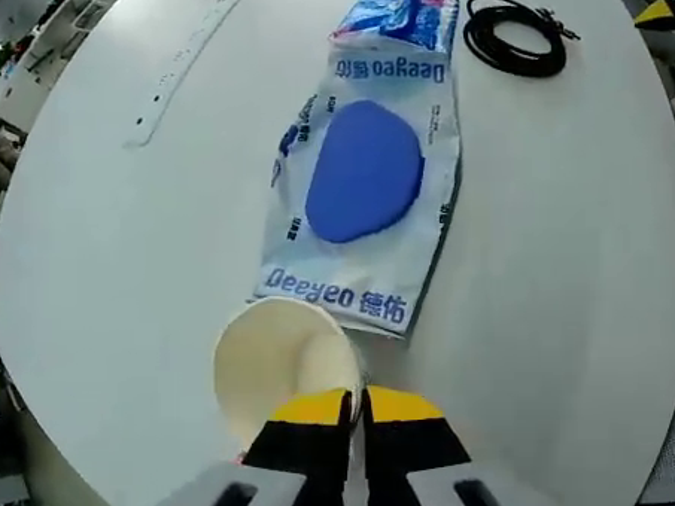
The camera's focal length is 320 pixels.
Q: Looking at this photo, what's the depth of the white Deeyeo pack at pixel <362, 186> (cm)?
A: ~20.5 cm
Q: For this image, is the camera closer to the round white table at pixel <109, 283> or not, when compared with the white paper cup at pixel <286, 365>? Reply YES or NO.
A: NO
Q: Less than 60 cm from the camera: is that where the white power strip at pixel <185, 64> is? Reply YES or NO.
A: YES
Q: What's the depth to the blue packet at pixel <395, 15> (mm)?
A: ~225 mm
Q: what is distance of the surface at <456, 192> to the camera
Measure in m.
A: ~0.204 m
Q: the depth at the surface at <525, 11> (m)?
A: ~0.208 m
